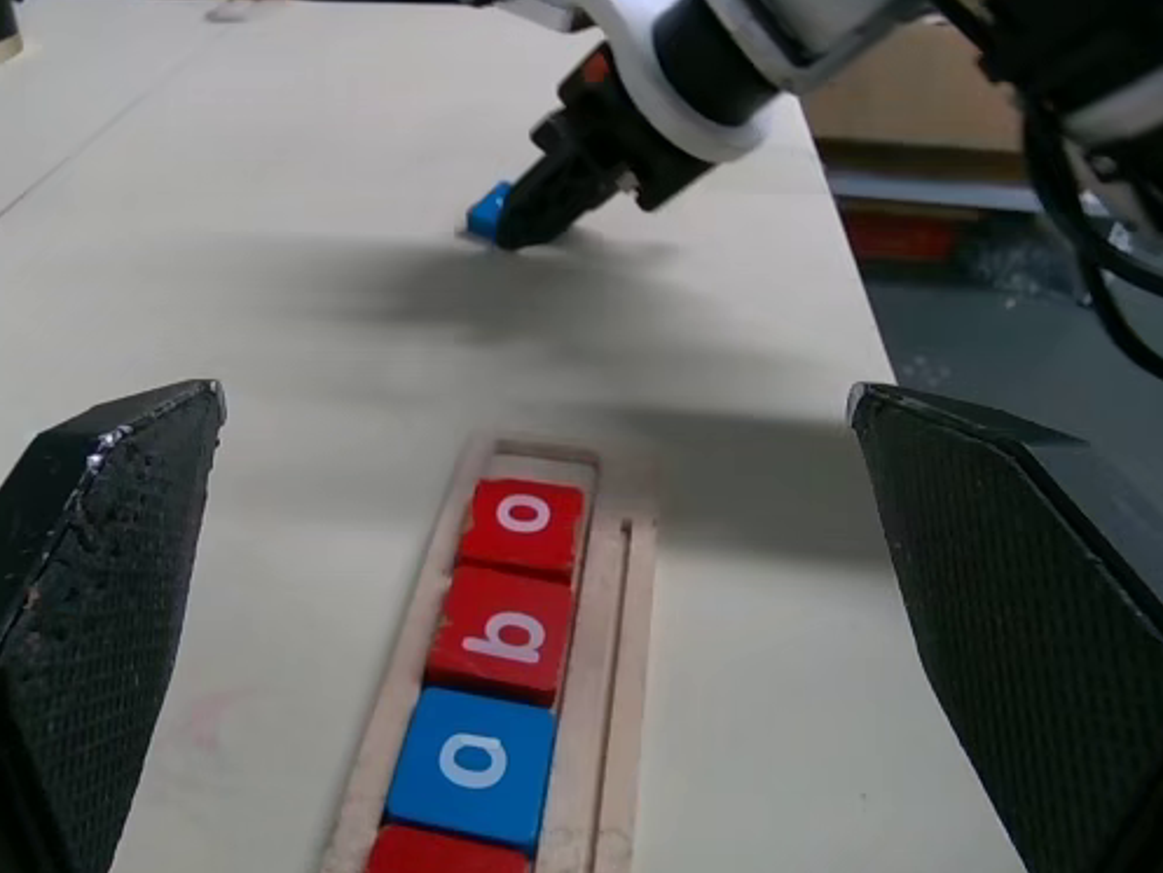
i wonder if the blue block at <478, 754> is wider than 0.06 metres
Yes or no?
No.
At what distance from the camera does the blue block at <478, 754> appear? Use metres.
Approximately 0.205 metres.
